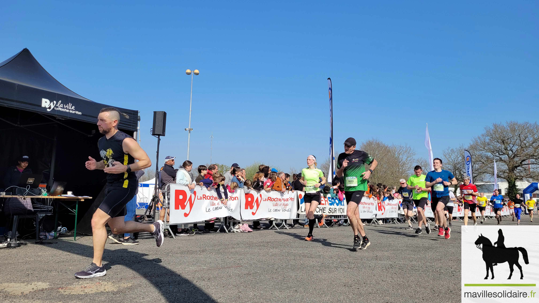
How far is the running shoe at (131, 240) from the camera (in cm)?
809.4
